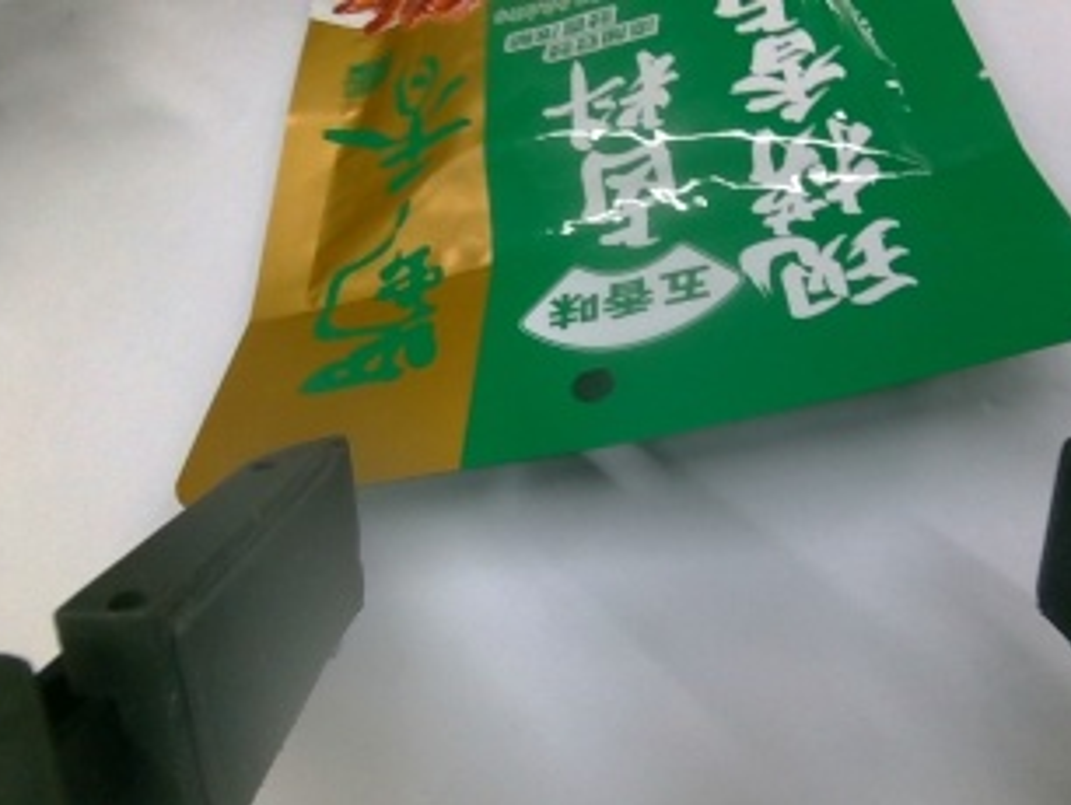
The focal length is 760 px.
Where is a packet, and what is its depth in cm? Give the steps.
Location: (652, 218)
Opposite edges: (264, 250), (1033, 172)
Apparent span = √((1033 - 264)² + (250 - 172)²) = 773 px
Real span ≈ 16.4 cm
Depth = focal length · real span / apparent span = 760 · 16.4 / 773 = 16.1 cm
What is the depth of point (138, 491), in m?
0.163
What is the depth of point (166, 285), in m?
0.191
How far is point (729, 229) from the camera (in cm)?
14.3
